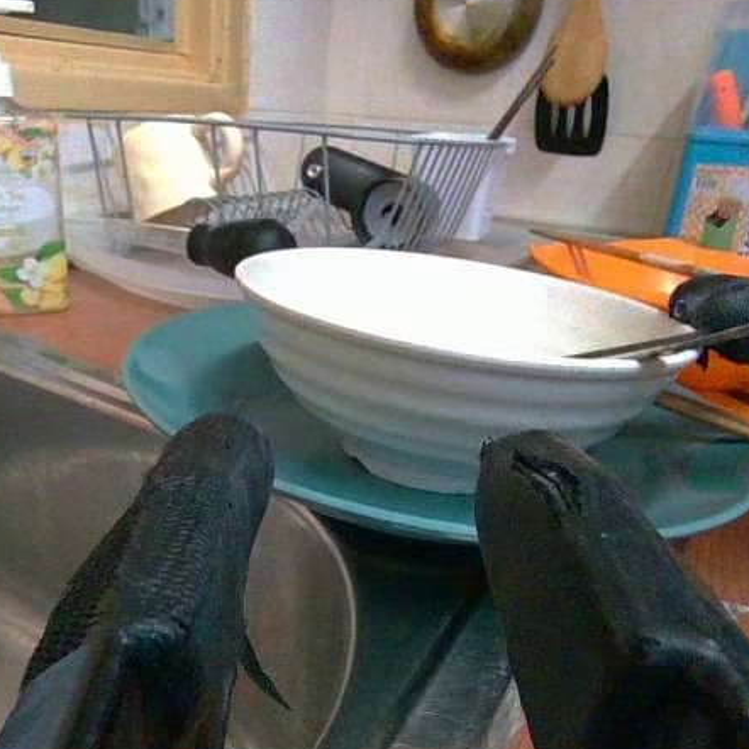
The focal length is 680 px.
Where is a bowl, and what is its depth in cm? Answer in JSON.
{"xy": [429, 356], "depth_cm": 17.6}
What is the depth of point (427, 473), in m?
0.218
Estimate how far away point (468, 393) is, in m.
0.181
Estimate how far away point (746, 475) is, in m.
0.213
